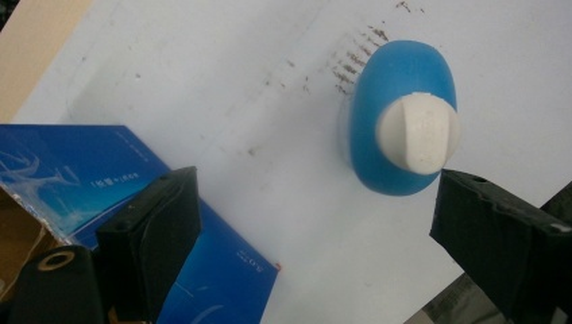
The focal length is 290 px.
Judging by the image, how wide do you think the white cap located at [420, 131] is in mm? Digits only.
31

